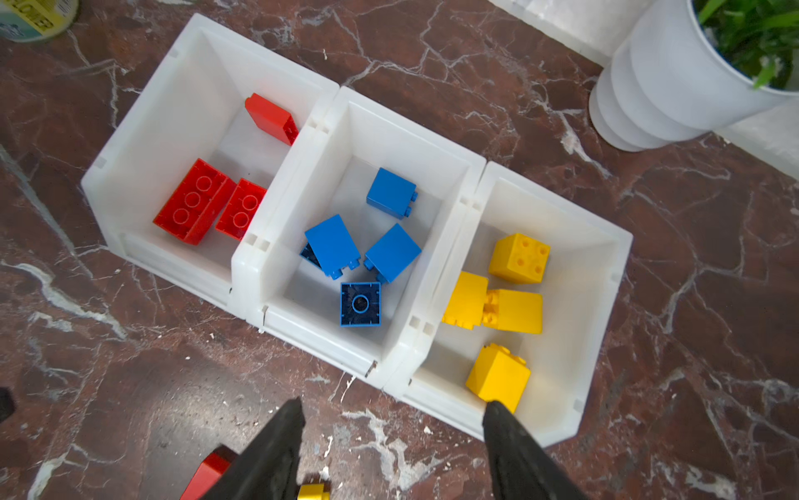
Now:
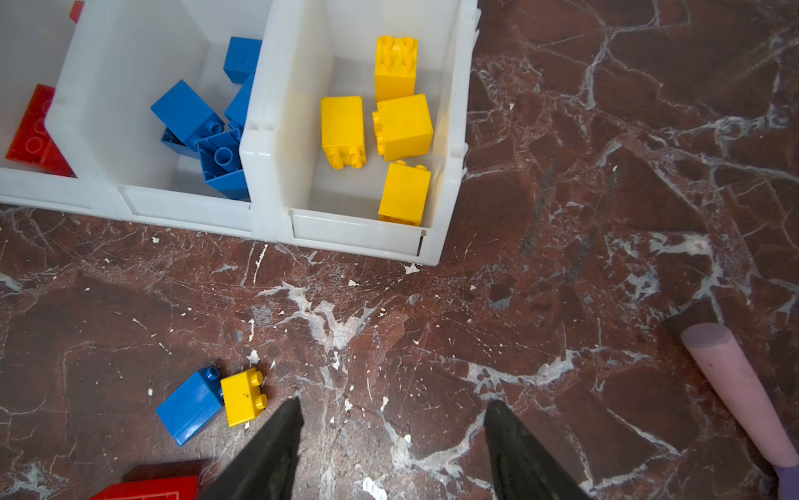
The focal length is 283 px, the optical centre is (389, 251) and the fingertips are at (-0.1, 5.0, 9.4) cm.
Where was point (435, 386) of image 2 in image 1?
out of view
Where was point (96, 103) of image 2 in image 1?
[278, 245]
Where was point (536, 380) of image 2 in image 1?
out of view
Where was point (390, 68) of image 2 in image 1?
[524, 269]
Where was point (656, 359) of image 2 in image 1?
out of view
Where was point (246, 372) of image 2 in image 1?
[318, 489]
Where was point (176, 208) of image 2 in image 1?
[304, 334]
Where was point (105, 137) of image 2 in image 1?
[271, 268]
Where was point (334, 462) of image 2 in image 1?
out of view
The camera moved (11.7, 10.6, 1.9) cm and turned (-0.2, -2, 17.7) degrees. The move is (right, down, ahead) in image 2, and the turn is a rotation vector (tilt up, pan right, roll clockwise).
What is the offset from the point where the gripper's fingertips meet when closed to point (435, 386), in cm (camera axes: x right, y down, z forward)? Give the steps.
Match in image 1: out of view, so can't triangulate
Estimated depth ≈ 21.9 cm
Right of the camera ≈ 3.6 cm
Down from the camera ≈ 9.8 cm
From the fingertips = (right, down, depth) − fingertips = (3.6, 9.8, 21.9) − (-0.1, 5.0, 9.4) = (3.7, 4.8, 12.5) cm
Between the fingers? no
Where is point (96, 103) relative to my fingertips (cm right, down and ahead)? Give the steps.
Match in image 1: (278, 245)
Lens distortion: small
Corrected for the turn = (278, 245) rotated by (0.2, 2, -17.7) degrees = (292, 276)
Disparity in x = 292 − 96 = 196 px
Pixels from centre = 292 − 389 = -97 px
Depth = (focal length × move right − pixels from centre × move ahead) ÷ disparity = (283 × 11.7 − (-97) × 1.9) ÷ 196 = (3311.1 − (-184.3)) ÷ 196 = 3495.4 ÷ 196 = 17.8 cm
Right of the camera ≈ -18.5 cm
Down from the camera ≈ -8.7 cm
From the fingertips = (right, down, depth) − fingertips = (-18.5, -8.7, 17.8) − (-0.1, 5.0, 9.4) = (-18.4, -13.7, 8.4) cm
Between the fingers? no
